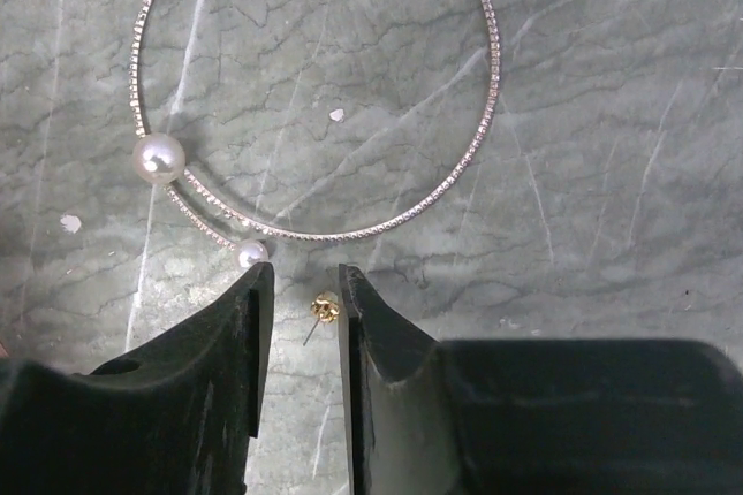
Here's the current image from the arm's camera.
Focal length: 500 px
Operator: Would rotating the camera to the right push the large pearl at (158, 154) further from the centre of view?
Robot: yes
Operator: Which way should the camera pan to push the large pearl at (158, 154) out of the frame as quickly as possible: right or left?
Robot: right
Operator: A scanner reads this picture one horizontal line at a time, beginning with the top line. Which of the small pearl at (252, 253) or the large pearl at (158, 154) does it reach first?
Robot: the large pearl
Operator: Someone facing the camera is told to glance toward the small pearl at (252, 253). With 12 o'clock straight ahead, should they glance nearer 9 o'clock or 3 o'clock?
Robot: 3 o'clock
Operator: To set a sponge in the same half of the image as the small pearl at (252, 253), should the robot put it in the right or left half?
Robot: left
